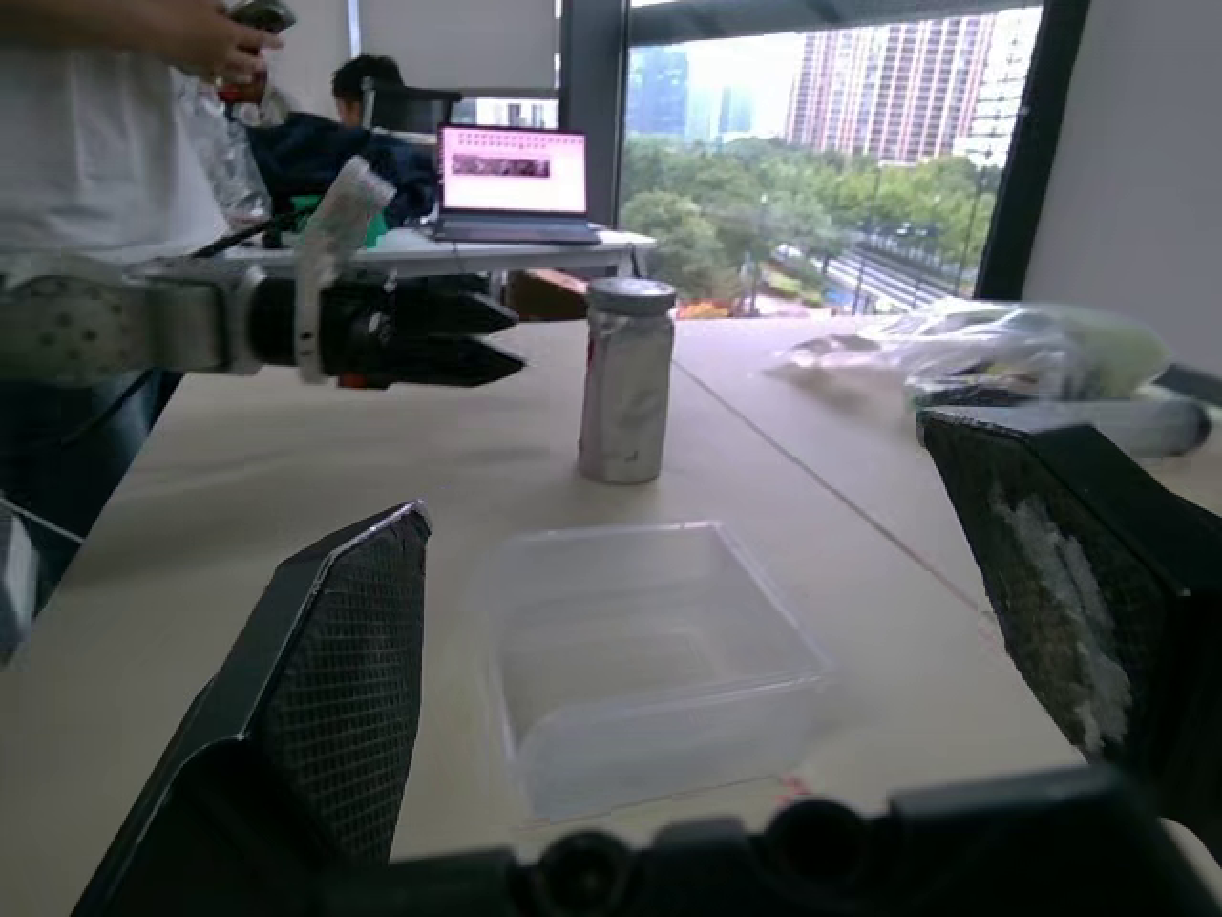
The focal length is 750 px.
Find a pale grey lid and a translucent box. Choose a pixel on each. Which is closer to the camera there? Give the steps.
Pale grey lid: pixel (613, 295), depth ≈ 42.2 cm
Translucent box: pixel (655, 673), depth ≈ 30.4 cm
Depths: 30.4 < 42.2
Closer to the camera: translucent box
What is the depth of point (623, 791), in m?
0.242
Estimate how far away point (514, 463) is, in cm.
48.1
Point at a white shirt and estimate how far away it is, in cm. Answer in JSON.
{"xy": [104, 180], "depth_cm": 87.6}
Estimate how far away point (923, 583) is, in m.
0.366
